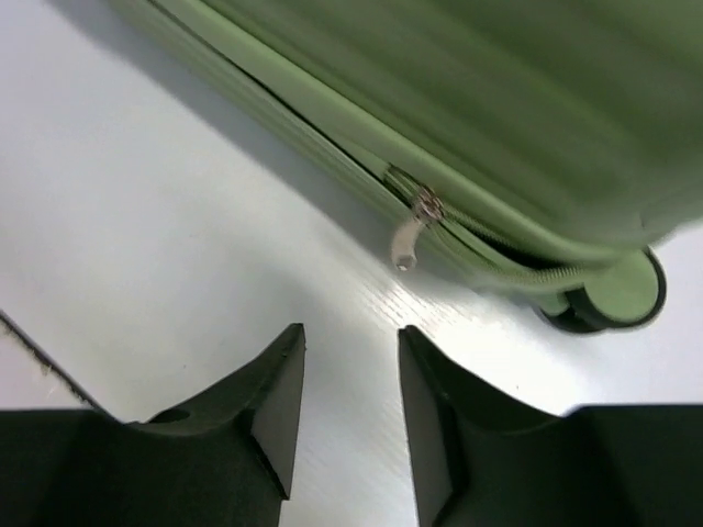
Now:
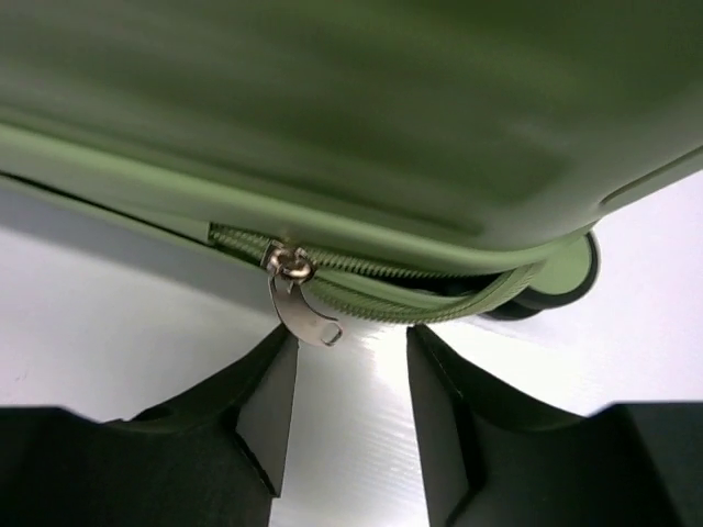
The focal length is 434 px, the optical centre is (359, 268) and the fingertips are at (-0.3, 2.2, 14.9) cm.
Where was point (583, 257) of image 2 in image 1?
[648, 289]
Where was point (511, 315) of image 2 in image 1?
[569, 327]
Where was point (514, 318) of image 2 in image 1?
[571, 332]
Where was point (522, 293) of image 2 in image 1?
[578, 293]
